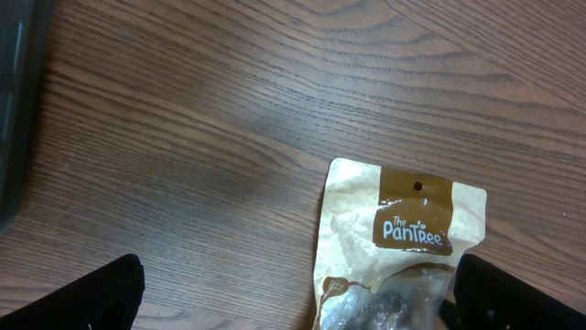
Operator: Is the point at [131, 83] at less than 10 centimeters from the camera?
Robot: no
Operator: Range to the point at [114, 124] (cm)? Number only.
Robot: 20.9
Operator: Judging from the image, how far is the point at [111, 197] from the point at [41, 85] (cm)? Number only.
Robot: 8.7
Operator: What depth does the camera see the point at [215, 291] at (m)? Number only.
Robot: 0.251
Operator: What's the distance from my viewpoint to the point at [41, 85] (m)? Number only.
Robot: 0.196
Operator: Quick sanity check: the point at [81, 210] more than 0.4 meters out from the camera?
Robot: no
